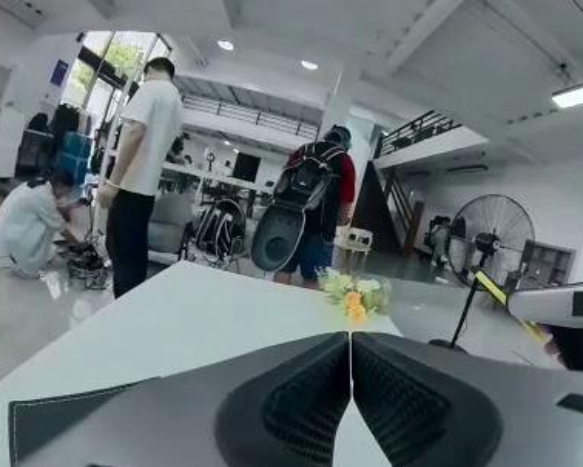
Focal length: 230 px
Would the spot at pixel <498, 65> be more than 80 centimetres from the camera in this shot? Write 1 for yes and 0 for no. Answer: 1
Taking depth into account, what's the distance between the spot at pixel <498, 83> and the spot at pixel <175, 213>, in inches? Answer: Around 138.6 inches, point to point.
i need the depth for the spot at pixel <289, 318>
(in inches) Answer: It's roughly 19.9 inches from the lens.
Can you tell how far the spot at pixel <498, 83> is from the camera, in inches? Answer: Its depth is about 63.7 inches.
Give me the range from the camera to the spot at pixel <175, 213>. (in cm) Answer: Around 189.8 centimetres.
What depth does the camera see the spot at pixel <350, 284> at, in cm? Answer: The depth is 57.7 centimetres.
